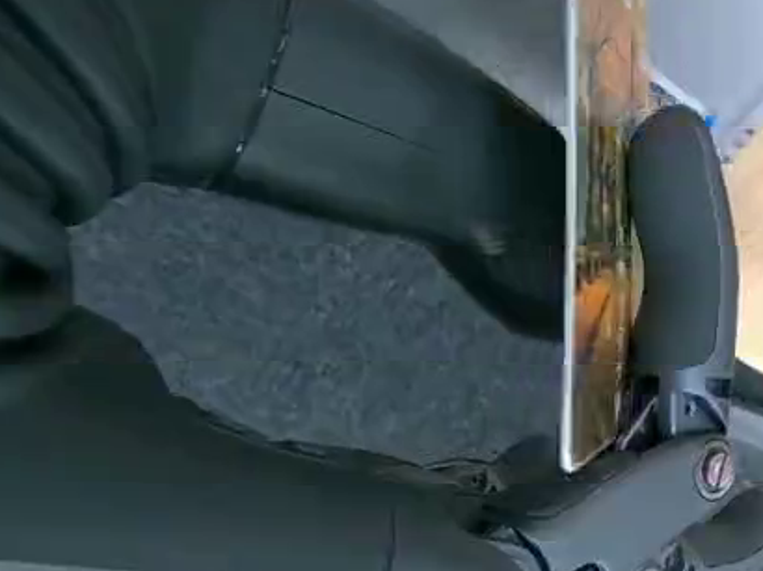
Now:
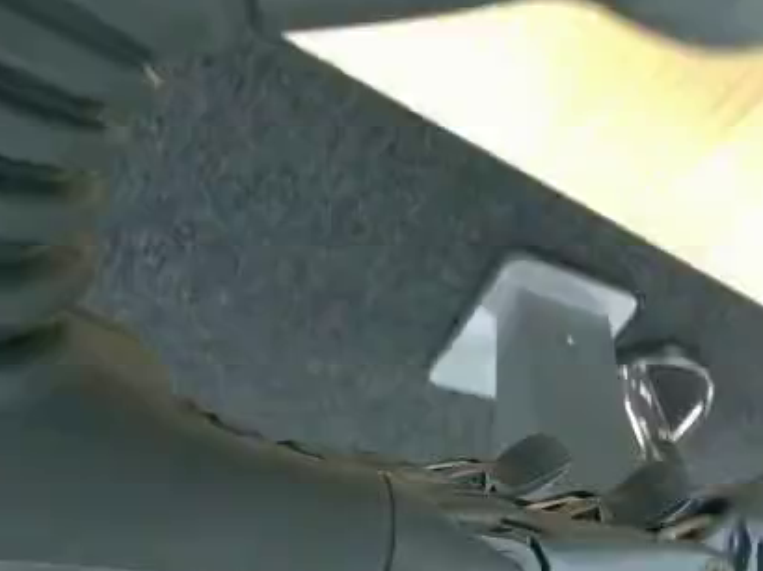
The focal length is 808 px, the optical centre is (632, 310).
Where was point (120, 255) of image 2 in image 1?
[298, 379]
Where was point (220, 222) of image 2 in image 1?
[399, 349]
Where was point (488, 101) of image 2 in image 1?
out of view
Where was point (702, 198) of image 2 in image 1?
out of view
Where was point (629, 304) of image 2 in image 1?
out of view
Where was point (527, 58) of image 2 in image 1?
out of view
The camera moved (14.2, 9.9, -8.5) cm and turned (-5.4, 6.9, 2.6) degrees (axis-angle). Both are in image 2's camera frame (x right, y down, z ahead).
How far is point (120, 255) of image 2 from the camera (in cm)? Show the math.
Match in image 1: (298, 379)
Lens distortion: small
Corrected for the turn = (298, 379) rotated by (5.4, -6.9, -2.6) degrees = (181, 323)
Shift in y = 323 - 255 = 68 px
Pixels from centre = 323 - 310 = 13 px
Depth = (focal length × move down - pixels from centre × move ahead) / shift = (808 × 9.9 - 13 × (-8.5)) / 68 = (7999.2 - (-110.5)) / 68 = 8109.7 / 68 = 119.3 cm
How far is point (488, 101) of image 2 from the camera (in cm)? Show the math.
Match in image 1: out of view, so can't triangulate
Estimated depth ≈ 37.6 cm
